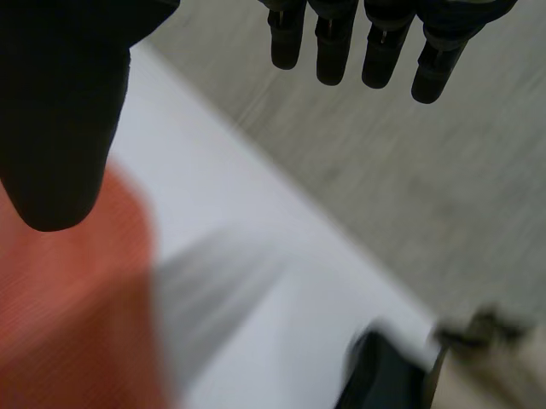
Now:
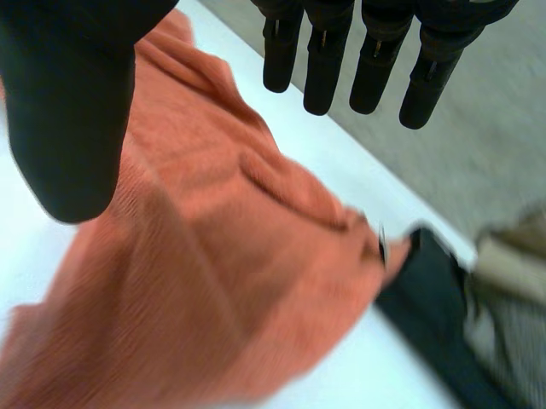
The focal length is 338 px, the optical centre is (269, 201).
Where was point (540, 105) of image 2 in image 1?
[488, 181]
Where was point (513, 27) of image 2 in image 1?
[460, 108]
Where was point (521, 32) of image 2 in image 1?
[468, 113]
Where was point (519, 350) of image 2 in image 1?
out of view
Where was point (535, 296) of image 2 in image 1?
out of view
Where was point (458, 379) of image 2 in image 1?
out of view
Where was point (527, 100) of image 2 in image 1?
[476, 176]
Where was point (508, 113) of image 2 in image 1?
[460, 187]
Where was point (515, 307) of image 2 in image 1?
out of view
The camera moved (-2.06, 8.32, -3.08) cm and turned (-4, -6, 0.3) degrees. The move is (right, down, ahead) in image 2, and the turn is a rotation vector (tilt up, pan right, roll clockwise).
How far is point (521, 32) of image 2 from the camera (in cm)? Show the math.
In image 1: (468, 113)
Lens distortion: small
Without the rotation = (468, 113) rotated by (4, 6, -0.3) degrees = (524, 79)
Disparity in y = 79 − 32 = 47 px
Pixels from centre = 79 − 201 = -122 px
Depth = (focal length × move down − pixels from centre × move ahead) ÷ disparity = (338 × 8.32 − (-122) × (-3.08)) ÷ 47 = (2812.16 − 375.76) ÷ 47 = 2436.4 ÷ 47 = 51.8 cm
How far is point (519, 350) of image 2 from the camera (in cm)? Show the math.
In image 1: out of view, so can't triangulate
Depth ≈ 23.7 cm
